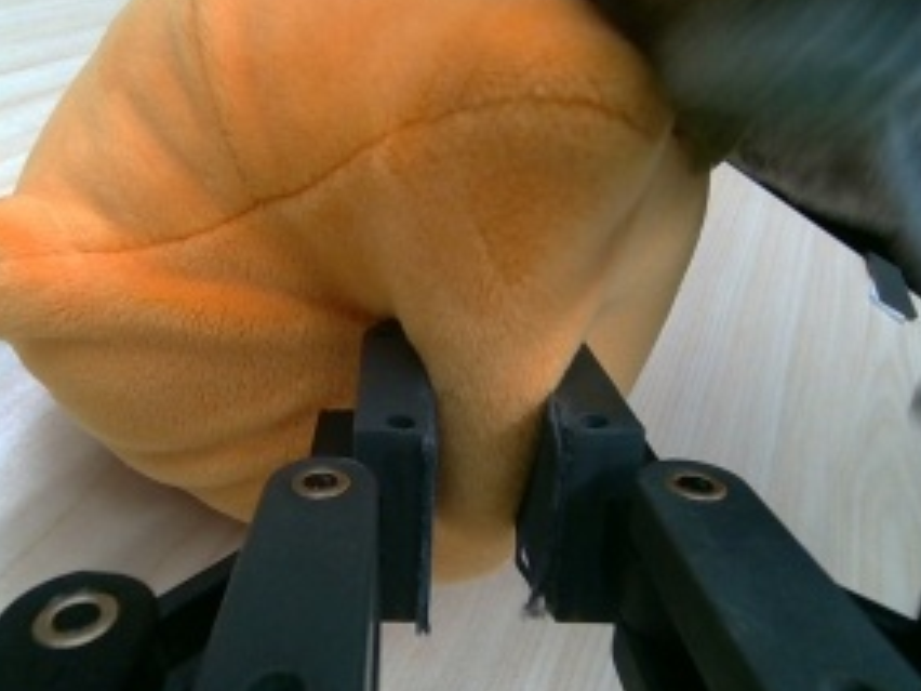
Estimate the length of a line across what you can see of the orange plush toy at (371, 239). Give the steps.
True size ≈ 7.6 cm
Edges: (109, 36), (555, 381)
Size in the image = sqrt((555 - 109)^2 + (381 - 36)^2) = 564 px
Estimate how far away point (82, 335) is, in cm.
9.2
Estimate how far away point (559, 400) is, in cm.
8.4
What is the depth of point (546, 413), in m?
0.085
